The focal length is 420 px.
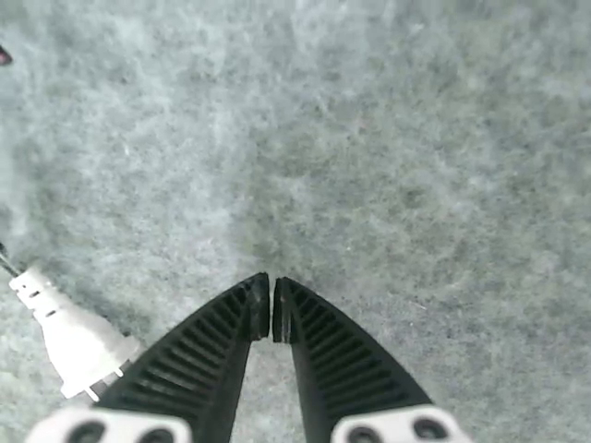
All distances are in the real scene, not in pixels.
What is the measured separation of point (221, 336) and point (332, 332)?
27 mm

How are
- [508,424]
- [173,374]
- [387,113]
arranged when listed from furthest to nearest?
[508,424], [387,113], [173,374]

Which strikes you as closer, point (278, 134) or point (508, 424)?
point (278, 134)

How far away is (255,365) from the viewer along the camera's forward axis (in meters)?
0.134

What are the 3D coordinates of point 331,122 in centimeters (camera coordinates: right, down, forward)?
(0.7, -2.6, 10.9)

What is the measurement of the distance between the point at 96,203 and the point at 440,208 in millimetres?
96

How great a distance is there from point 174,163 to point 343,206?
0.156 feet

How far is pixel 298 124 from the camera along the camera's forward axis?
0.357 feet

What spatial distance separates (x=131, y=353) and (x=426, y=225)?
9.5 cm

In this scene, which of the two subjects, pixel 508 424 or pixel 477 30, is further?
pixel 508 424

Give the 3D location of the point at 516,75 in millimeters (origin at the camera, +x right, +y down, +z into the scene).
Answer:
(53, -37, 104)

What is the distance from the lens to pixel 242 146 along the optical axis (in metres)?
0.111

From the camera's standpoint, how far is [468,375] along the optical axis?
13.4 centimetres

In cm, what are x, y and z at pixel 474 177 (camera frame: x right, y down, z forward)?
(4.6, -1.2, 11.3)

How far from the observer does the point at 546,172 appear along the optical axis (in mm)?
112

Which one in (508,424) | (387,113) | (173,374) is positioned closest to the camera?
(173,374)

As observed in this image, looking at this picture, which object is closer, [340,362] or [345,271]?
[340,362]

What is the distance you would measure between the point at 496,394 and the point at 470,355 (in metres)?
0.018

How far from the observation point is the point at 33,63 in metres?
0.105

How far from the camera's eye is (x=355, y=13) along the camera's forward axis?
0.100m

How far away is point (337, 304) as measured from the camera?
0.127 meters

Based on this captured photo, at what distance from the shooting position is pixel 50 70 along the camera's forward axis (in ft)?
0.347

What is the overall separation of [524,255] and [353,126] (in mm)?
62
